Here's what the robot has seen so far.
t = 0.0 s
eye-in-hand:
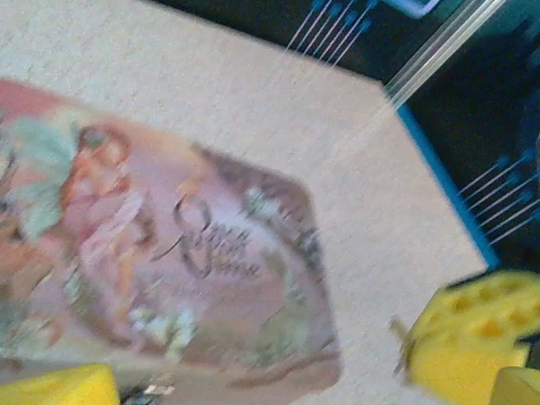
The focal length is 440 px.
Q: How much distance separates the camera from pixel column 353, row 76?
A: 83.1 cm
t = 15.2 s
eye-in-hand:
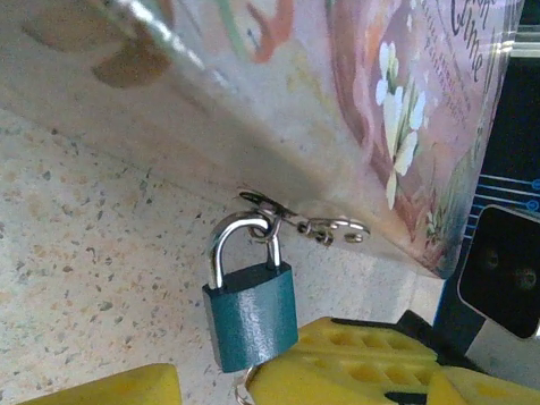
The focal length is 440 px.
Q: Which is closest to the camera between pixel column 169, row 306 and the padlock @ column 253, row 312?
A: the padlock @ column 253, row 312
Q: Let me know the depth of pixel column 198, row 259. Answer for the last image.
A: 18.1 cm
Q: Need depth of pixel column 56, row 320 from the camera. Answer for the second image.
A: 13.3 cm
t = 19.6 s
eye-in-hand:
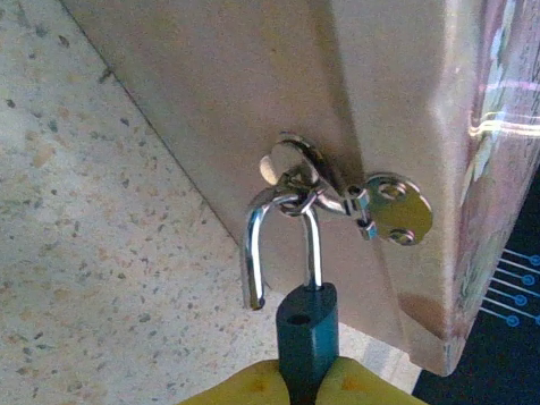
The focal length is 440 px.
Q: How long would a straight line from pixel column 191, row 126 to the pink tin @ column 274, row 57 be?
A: 4.5 cm
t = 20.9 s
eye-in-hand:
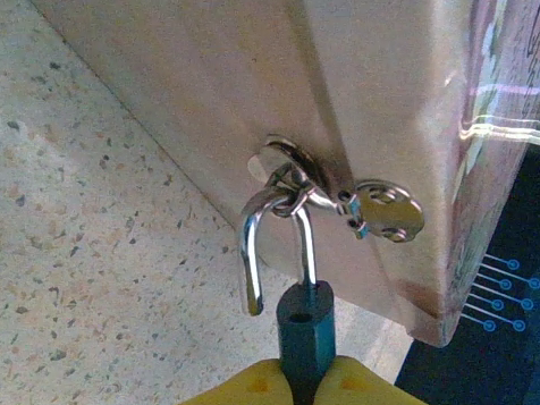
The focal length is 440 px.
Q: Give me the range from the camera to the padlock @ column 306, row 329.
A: 8.0 cm
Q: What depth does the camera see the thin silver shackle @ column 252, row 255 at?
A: 8.7 cm
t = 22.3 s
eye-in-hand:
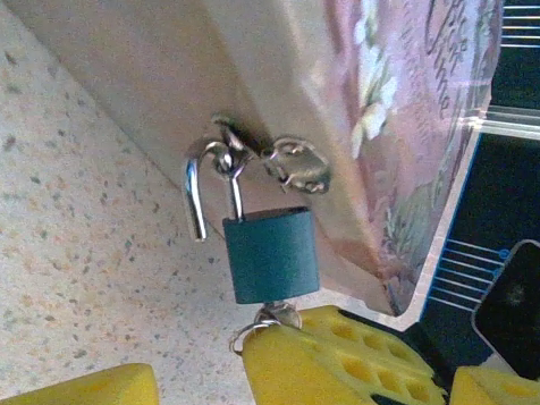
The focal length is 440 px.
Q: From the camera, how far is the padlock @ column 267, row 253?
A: 11.9 cm
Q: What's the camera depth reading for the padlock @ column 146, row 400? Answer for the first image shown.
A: 24.8 cm
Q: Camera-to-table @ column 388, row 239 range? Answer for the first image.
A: 57.1 cm
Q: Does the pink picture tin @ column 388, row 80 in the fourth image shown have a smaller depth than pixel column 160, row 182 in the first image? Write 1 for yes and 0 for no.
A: 1
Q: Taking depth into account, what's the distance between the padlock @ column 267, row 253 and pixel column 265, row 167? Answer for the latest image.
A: 2.3 cm
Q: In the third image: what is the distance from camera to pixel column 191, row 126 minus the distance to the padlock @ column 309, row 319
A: 2.9 cm
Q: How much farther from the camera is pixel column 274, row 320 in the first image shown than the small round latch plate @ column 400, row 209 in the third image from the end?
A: 20.6 cm
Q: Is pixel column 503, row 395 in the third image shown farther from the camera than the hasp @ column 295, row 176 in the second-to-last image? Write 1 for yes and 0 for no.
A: 1
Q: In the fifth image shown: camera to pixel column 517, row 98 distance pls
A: 76.8 cm
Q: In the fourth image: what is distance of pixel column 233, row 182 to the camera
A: 12.7 cm
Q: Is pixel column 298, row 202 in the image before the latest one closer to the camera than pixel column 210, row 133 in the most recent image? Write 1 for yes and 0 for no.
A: 1
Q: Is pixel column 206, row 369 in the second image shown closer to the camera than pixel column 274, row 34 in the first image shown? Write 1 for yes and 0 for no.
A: 1
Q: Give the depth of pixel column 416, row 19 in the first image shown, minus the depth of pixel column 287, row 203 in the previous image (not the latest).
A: 69.8 cm
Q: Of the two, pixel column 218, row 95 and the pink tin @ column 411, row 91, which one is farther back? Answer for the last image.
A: the pink tin @ column 411, row 91
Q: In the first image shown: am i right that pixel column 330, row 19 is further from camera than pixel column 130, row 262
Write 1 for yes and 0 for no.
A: 1
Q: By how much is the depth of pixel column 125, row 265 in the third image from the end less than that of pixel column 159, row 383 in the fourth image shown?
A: 3.2 cm
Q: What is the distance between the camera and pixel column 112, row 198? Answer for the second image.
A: 14.2 cm
